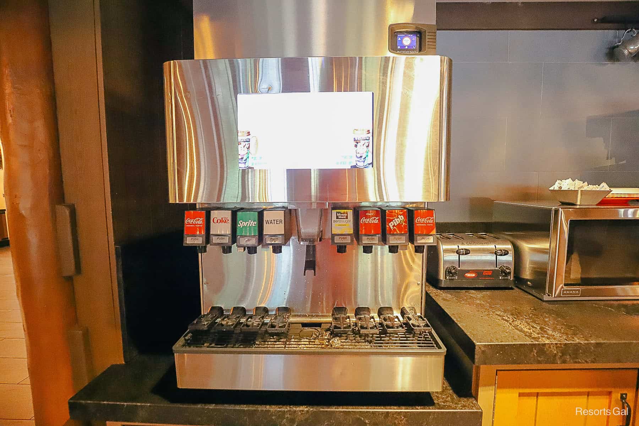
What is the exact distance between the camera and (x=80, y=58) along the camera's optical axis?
95 cm

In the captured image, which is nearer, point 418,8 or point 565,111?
point 418,8

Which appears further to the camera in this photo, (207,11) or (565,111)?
(565,111)

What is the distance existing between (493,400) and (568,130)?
4.44 feet

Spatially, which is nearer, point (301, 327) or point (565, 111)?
point (301, 327)

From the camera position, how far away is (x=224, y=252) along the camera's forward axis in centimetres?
95

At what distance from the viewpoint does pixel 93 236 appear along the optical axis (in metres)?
0.99

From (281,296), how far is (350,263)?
0.25 m

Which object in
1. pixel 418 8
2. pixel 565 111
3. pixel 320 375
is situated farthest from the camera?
pixel 565 111

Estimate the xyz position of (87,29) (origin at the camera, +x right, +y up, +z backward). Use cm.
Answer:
(-67, 53, -95)

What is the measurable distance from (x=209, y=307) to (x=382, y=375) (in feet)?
1.93

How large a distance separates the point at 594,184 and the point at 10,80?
91.6 inches

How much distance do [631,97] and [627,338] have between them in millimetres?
1315

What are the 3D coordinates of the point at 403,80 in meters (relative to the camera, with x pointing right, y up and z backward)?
(0.23, 0.37, -0.91)

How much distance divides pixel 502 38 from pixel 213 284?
66.4 inches

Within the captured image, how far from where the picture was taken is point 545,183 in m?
1.61

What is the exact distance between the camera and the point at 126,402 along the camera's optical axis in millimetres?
853

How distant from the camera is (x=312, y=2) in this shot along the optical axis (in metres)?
0.99

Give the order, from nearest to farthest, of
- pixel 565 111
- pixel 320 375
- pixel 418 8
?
pixel 320 375, pixel 418 8, pixel 565 111

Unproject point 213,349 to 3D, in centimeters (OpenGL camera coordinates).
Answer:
(-27, -34, -83)

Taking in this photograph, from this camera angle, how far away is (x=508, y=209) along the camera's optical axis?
137 cm

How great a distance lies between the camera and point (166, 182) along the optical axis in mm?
1278

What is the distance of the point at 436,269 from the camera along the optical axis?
4.21 ft
